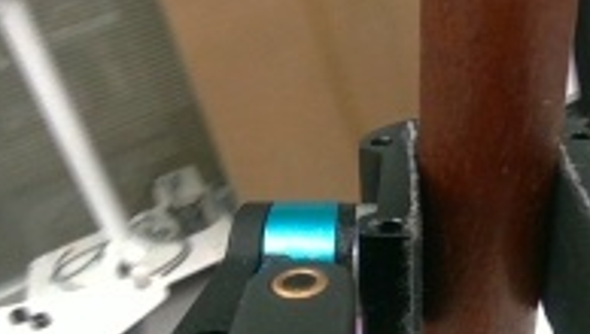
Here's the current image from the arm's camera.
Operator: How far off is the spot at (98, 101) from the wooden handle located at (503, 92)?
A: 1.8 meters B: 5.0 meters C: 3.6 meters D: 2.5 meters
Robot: D: 2.5 meters
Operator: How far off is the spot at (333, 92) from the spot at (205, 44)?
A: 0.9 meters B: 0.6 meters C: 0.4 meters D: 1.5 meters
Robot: C: 0.4 meters
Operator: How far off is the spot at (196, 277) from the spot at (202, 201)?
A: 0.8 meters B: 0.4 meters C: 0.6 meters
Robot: B: 0.4 meters
